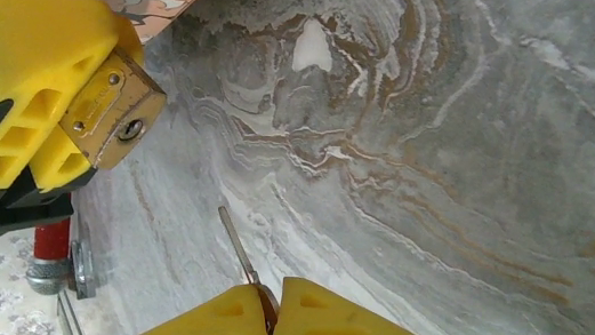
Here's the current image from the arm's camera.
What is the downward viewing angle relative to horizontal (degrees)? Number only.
36
